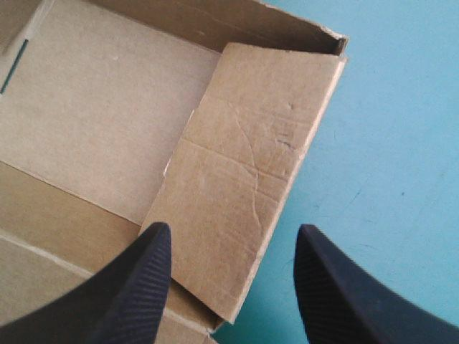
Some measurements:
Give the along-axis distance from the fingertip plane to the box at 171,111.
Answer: Around 211 millimeters.
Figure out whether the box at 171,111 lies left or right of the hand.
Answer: Left.
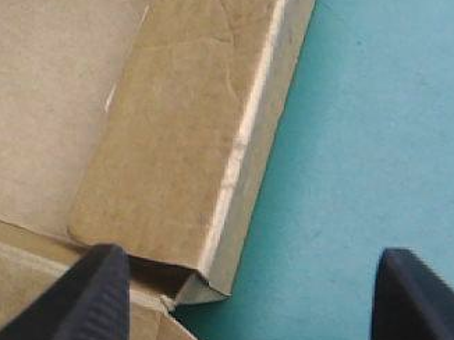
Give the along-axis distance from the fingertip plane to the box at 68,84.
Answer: Around 236 millimeters.
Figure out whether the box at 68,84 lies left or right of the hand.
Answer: Left.
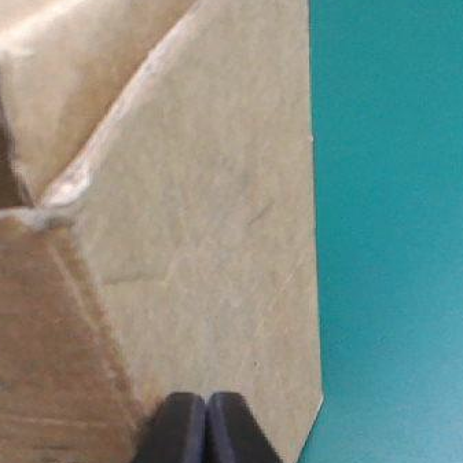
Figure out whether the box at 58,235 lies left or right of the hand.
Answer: Left.
